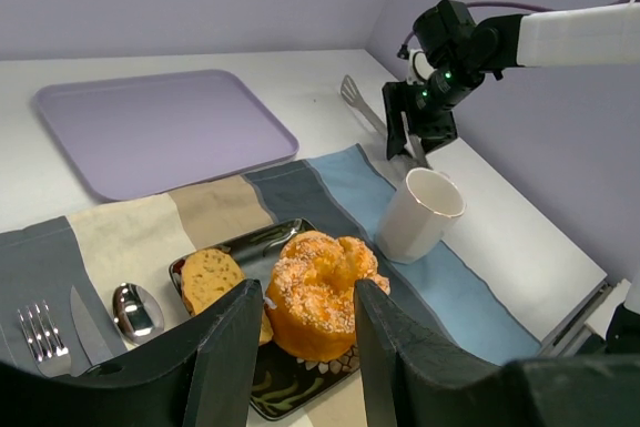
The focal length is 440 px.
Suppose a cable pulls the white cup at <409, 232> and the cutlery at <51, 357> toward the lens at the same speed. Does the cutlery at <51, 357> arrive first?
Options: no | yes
yes
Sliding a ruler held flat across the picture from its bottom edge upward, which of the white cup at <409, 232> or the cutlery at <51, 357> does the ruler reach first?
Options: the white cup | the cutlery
the cutlery
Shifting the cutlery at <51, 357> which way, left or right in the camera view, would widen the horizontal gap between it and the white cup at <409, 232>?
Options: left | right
left
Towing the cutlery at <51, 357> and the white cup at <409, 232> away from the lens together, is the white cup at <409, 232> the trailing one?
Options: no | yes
no
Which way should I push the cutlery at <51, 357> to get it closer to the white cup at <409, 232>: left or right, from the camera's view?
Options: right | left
right
